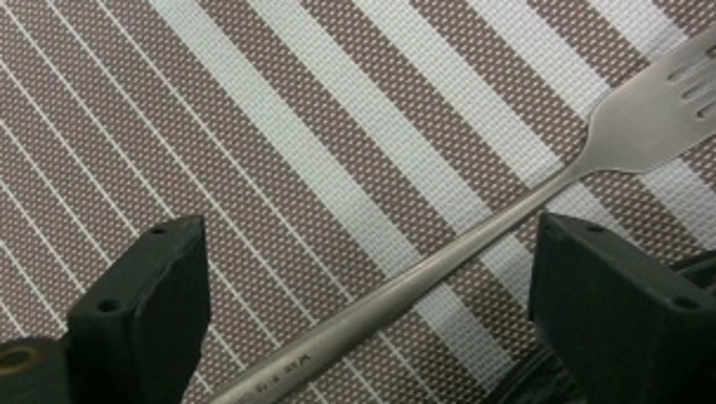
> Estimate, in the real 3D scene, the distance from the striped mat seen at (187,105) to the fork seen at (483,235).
Close to 9.6 cm.
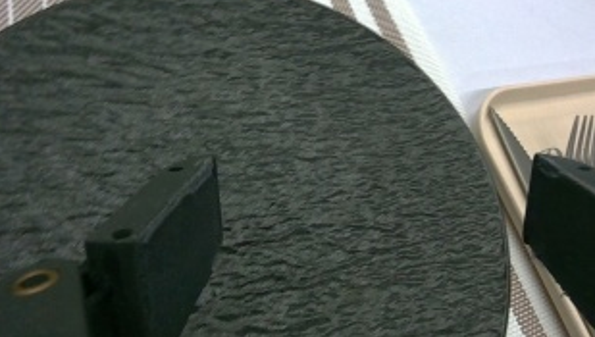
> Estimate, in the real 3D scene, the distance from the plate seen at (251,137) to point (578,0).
Close to 29.6 cm.
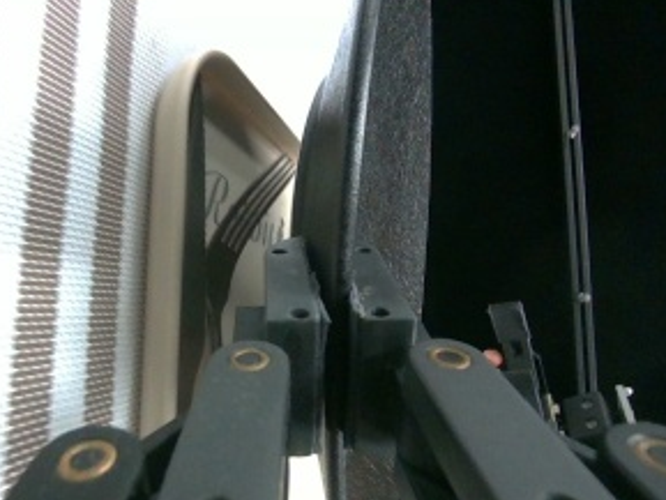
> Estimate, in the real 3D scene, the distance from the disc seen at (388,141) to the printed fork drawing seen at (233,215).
Close to 6.8 cm.
